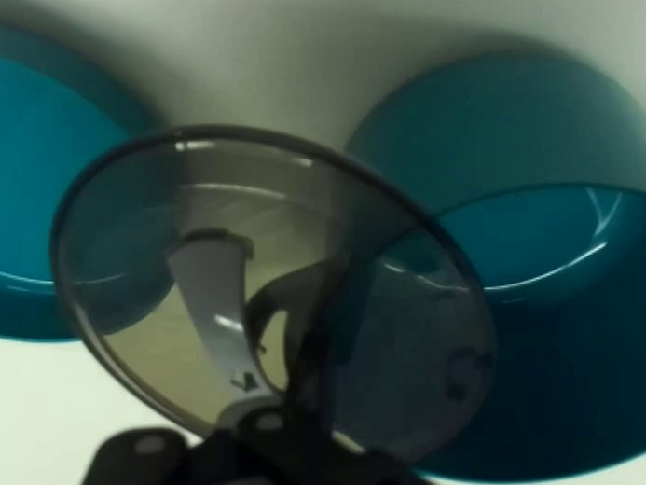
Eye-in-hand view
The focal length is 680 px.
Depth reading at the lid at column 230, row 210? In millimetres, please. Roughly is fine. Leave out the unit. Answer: 147
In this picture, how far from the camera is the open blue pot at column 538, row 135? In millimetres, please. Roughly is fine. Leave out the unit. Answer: 158
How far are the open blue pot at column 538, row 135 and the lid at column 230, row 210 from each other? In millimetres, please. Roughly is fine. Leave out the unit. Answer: 73
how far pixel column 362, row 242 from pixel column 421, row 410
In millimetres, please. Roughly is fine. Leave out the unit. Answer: 49
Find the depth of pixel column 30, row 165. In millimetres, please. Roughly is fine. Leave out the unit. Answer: 231
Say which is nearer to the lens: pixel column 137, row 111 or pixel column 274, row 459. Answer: pixel column 274, row 459
